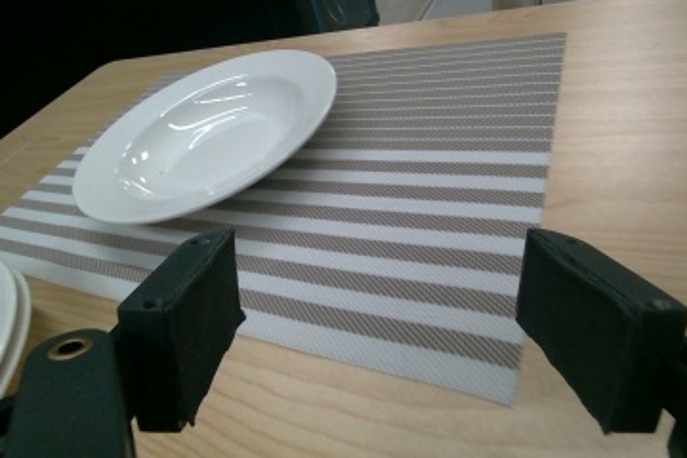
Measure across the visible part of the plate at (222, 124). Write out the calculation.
True size ≈ 20.6 cm
Edge pixels: (77, 201), (335, 72)
Size in the image = sqrt((335 - 77)^2 + (201 - 72)^2) = 288 px
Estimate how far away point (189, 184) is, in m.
0.324
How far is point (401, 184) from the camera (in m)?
0.258
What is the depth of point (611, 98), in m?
0.254
